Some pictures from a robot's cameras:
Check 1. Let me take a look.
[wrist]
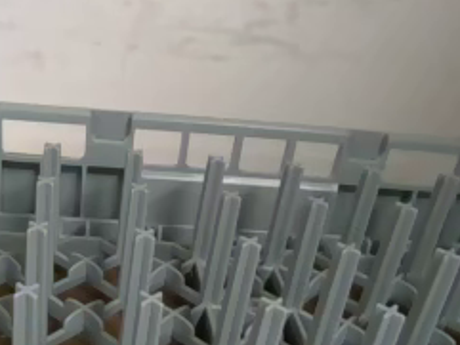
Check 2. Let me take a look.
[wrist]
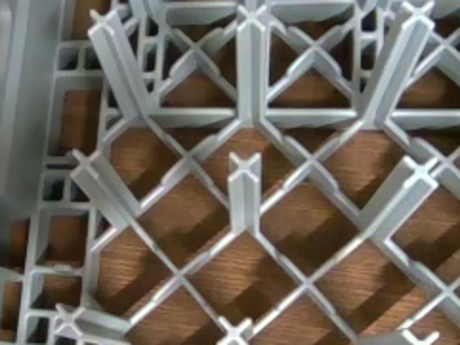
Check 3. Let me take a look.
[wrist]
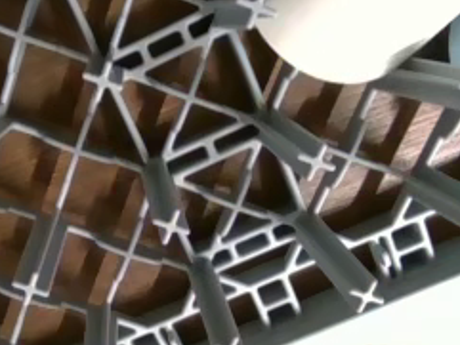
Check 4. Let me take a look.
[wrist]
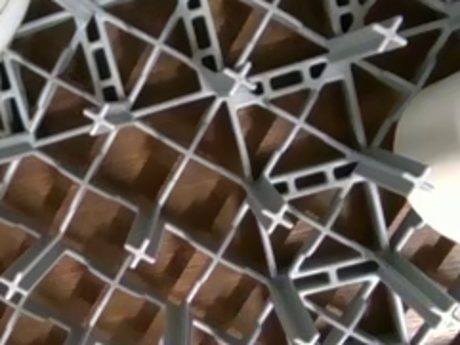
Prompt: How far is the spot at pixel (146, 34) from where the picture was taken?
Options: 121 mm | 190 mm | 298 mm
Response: 298 mm

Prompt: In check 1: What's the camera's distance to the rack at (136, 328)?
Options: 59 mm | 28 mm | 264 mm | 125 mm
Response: 264 mm

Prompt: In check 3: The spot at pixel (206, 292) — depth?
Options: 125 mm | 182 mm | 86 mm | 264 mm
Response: 264 mm

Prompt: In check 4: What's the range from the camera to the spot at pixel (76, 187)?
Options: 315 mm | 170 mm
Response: 315 mm

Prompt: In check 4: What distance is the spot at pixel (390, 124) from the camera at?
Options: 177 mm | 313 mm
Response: 313 mm

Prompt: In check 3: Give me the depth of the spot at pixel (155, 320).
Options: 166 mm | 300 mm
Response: 300 mm

